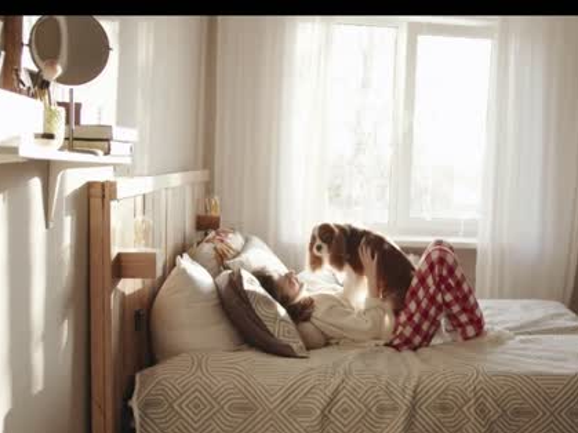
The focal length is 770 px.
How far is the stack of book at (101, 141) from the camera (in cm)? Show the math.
Opposite edges: (64, 137), (136, 141)
Physical span ≈ 16.6 cm
Span in pixels = √((136 − 64)² + (141 − 137)²) = 72 px
Distance = focal length × physical span ÷ span in pixels = 770 × 16.6 ÷ 72 = 177.5 cm
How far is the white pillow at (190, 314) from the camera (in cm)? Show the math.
Opposite edges: (185, 253), (185, 353)
Physical span ≈ 30.5 cm
Span in pixels = 353 − 253 = 100 px
Distance = focal length × physical span ÷ span in pixels = 770 × 30.5 ÷ 100 = 234.8 cm
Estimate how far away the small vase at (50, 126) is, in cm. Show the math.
Opposite edges: (50, 105), (50, 146)
Physical span ≈ 8.1 cm
Span in pixels = 146 − 105 = 41 px
Distance = focal length × physical span ÷ span in pixels = 770 × 8.1 ÷ 41 = 152.1 cm
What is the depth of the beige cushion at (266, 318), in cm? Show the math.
Opposite edges: (227, 270), (291, 357)
Physical span ≈ 33.5 cm
Span in pixels = √((291 − 227)² + (357 − 270)²) = 108 px
Distance = focal length × physical span ÷ span in pixels = 770 × 33.5 ÷ 108 = 238.8 cm
